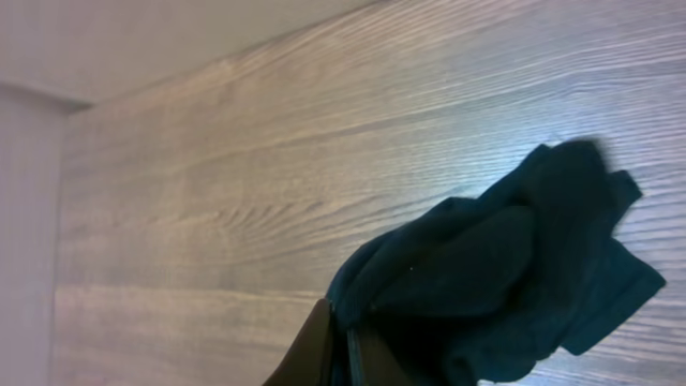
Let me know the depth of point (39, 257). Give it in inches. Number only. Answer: 28.2
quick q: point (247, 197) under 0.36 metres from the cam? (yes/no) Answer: no
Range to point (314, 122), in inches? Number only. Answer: 19.1
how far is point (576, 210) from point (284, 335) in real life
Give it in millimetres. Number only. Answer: 375
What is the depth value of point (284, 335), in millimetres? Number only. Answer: 472
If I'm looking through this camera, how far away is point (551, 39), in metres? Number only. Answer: 0.363
